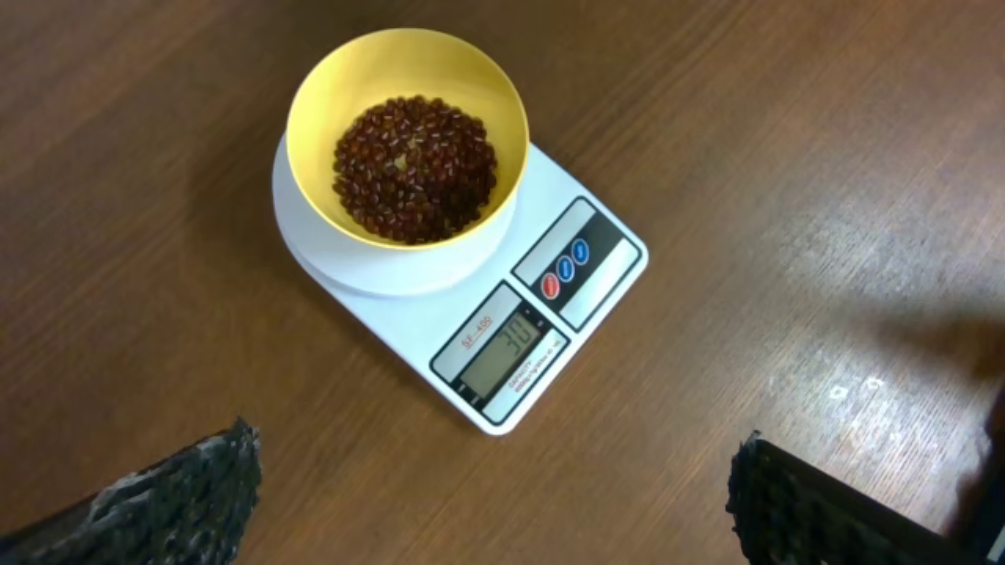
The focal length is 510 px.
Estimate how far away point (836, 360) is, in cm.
33.6
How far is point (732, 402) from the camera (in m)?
0.325
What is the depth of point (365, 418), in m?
0.307
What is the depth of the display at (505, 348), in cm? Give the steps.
Physical size ≈ 5.2 cm
Edges: (472, 388), (529, 321)
Size in pixels = √((529 - 472)² + (388 - 321)²) = 88 px
Distance from the camera = focal length · physical size / size in pixels = 510 · 5.2 / 88 = 30.1 cm
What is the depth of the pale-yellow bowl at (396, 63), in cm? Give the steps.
Physical size ≈ 12.0 cm
Edges: (288, 138), (528, 138)
Size in pixels = 528 - 288 = 240 px
Distance from the camera = focal length · physical size / size in pixels = 510 · 12.0 / 240 = 25.5 cm
